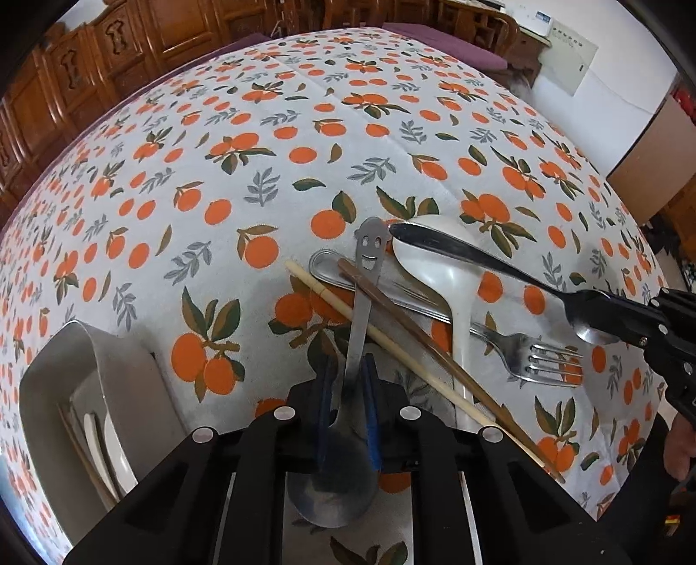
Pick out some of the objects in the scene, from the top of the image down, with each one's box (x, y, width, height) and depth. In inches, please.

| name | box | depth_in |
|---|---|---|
| white plastic spoon | [392, 215, 91, 350] | 5.1 |
| metal fork | [470, 321, 112, 66] | 5.2 |

